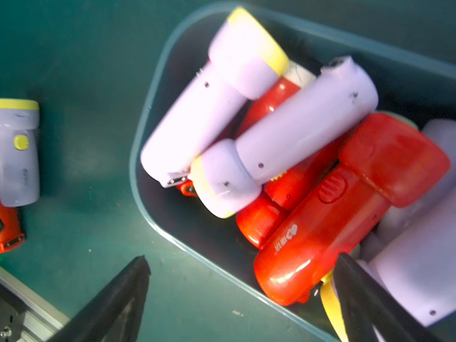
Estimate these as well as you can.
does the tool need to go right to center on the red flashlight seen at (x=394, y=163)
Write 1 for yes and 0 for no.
1
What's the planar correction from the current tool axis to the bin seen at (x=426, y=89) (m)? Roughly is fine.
0.11 m to the right, then 0.06 m up.
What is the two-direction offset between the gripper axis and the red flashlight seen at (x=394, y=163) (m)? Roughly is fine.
0.08 m to the right, then 0.03 m up.
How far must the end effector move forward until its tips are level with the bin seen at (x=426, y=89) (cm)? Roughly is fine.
7 cm.
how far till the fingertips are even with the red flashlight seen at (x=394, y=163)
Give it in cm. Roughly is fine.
4 cm.
